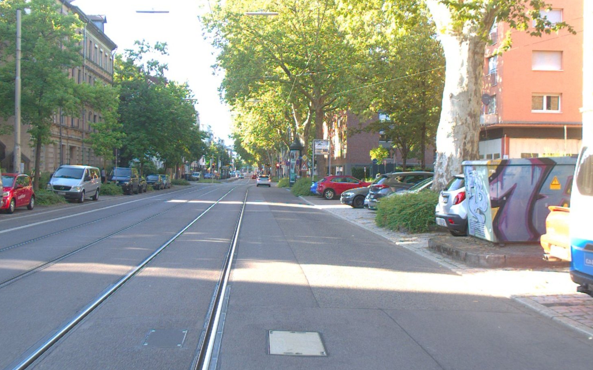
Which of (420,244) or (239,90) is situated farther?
(239,90)

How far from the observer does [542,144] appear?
46.7 meters

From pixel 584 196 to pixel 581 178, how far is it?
0.34 metres

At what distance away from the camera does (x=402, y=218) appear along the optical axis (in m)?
17.9

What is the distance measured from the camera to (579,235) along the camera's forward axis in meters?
7.96

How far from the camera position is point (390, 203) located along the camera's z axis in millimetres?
19733

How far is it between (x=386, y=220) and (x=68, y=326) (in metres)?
13.8

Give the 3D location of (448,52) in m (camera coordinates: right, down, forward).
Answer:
(4.54, -3.80, 19.76)

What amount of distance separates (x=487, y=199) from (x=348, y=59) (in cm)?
3425

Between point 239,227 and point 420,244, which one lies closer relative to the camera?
point 420,244

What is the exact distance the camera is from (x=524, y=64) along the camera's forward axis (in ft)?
151

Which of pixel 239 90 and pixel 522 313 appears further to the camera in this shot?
pixel 239 90

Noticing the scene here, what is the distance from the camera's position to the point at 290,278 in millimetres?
9708

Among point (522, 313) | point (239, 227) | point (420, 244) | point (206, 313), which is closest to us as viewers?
point (206, 313)

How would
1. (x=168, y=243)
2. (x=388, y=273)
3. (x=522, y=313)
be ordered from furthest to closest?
(x=168, y=243) > (x=388, y=273) > (x=522, y=313)

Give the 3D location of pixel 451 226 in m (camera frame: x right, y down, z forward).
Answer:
(3.67, 0.95, 15.77)

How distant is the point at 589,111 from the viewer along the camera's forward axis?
34.4 m

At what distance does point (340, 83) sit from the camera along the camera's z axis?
46.3 m

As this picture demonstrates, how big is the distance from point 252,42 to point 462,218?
1344 inches

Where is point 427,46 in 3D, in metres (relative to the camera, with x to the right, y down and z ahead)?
(9.29, -9.38, 46.78)

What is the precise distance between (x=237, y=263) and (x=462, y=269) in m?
3.89

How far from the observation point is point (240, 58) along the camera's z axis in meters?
49.4

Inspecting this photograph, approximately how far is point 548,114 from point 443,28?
2999 cm
